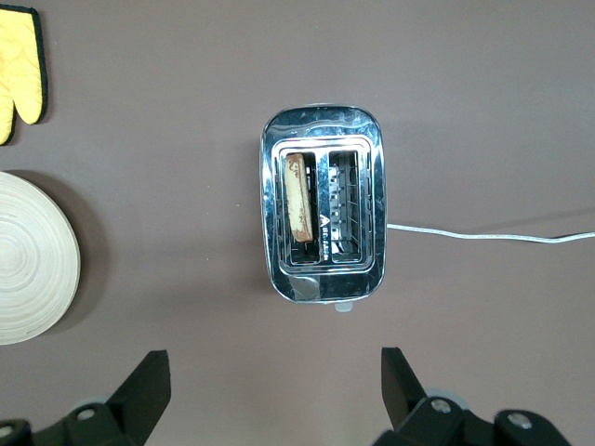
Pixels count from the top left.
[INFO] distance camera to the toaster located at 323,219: 44.6 cm
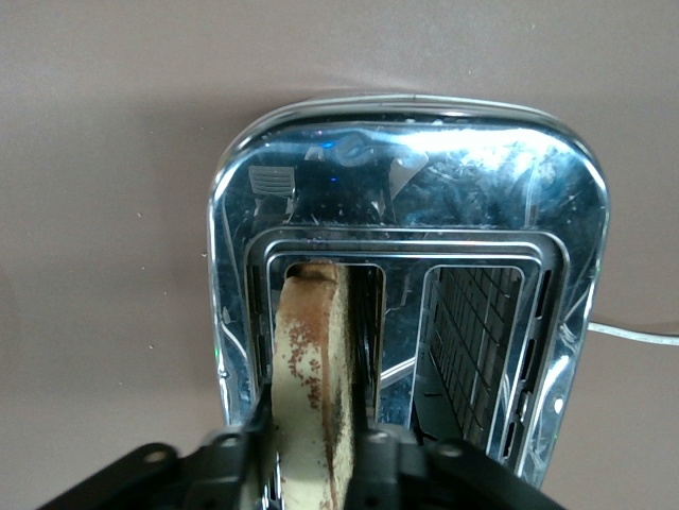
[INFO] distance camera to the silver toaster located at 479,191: 13.5 cm
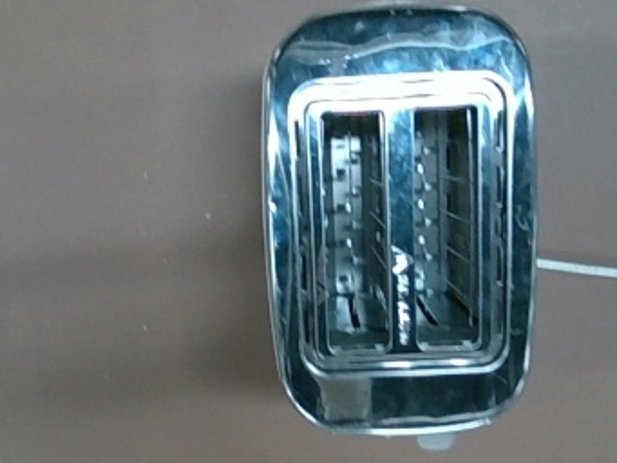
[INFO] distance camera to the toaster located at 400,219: 39.9 cm
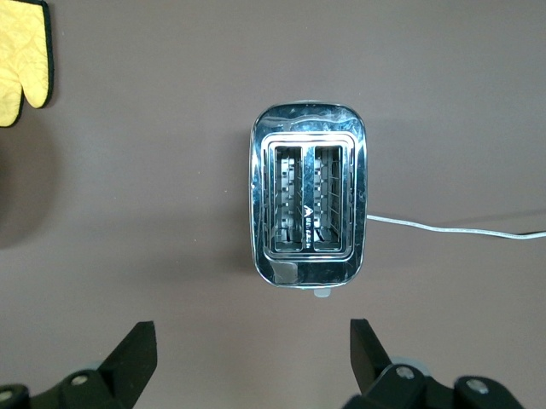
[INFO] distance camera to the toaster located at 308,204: 43.3 cm
